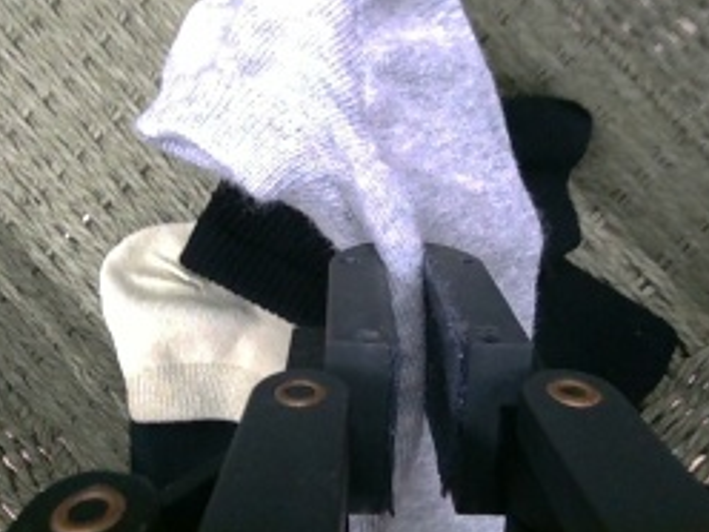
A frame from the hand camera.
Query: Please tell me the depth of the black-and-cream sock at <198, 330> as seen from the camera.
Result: Estimated at 20.3 centimetres.
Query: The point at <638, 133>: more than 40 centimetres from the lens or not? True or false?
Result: False
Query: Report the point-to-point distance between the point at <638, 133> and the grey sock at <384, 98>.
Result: Approximately 16.3 centimetres.
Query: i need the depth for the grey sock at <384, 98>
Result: Maybe 9.5 centimetres.
